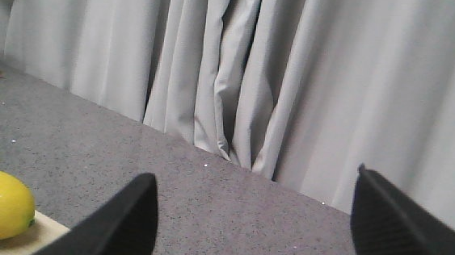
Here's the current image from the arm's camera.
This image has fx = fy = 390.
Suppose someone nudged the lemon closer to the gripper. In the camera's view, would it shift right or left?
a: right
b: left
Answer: a
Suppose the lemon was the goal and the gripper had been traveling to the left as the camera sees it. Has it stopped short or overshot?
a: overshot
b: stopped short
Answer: b
